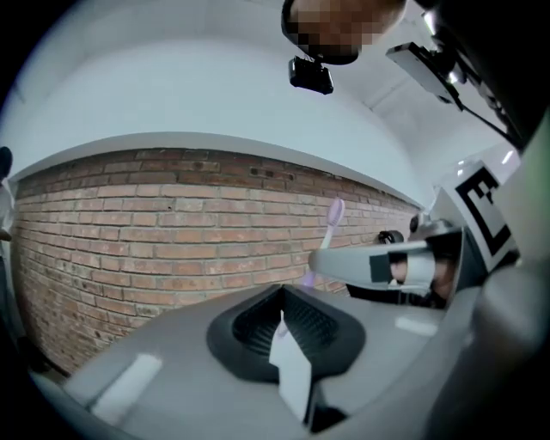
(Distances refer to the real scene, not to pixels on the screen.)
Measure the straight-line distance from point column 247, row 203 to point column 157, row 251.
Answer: Approximately 38.7 cm.
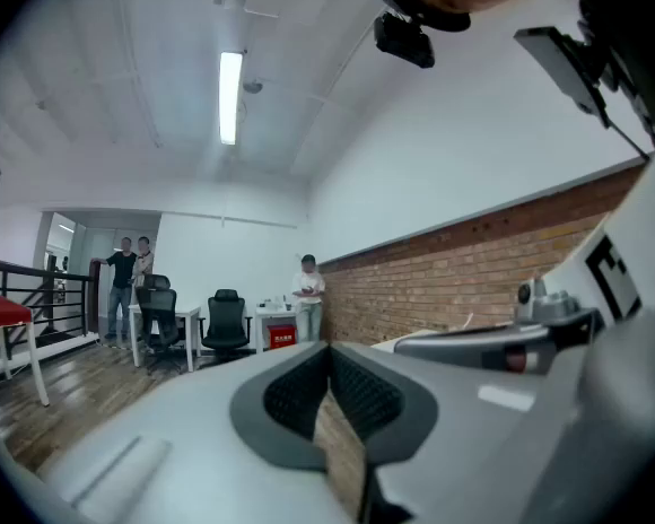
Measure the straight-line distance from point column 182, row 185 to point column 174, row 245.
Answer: Approximately 99.5 cm.
